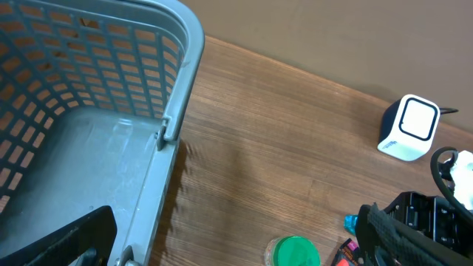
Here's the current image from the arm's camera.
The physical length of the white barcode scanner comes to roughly 14.2cm.
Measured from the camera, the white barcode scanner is 51.0cm away.
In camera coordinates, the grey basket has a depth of 33.5cm.
